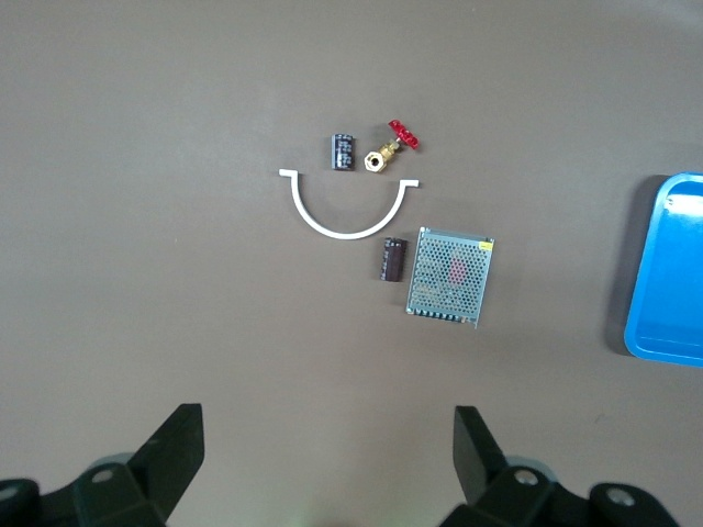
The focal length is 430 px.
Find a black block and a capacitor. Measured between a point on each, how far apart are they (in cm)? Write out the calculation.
Black block: at (344, 150), depth ≈ 59.4 cm
Capacitor: at (393, 258), depth ≈ 60.9 cm
Difference across the image ≈ 16.6 cm
Depth difference = 60.9 - 59.4 = 1.5 cm
Distance = √(difference across the image² + depth difference²) = √(16.6² + 1.5²) = 16.7 cm
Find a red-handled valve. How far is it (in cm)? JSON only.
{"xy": [393, 146], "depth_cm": 58.5}
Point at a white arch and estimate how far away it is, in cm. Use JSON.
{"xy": [347, 236], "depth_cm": 61.3}
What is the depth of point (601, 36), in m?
0.574
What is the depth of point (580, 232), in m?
0.613
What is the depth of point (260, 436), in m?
0.689
